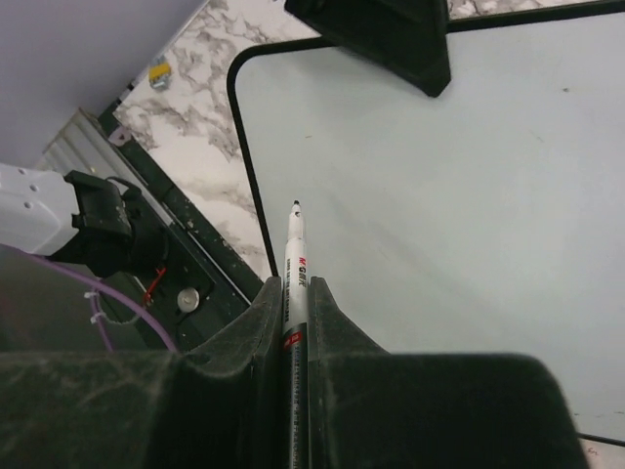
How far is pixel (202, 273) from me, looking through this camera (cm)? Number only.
45.6

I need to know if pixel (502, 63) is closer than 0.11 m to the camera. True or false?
False

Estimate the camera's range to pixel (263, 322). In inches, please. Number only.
3.9

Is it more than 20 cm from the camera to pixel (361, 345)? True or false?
False

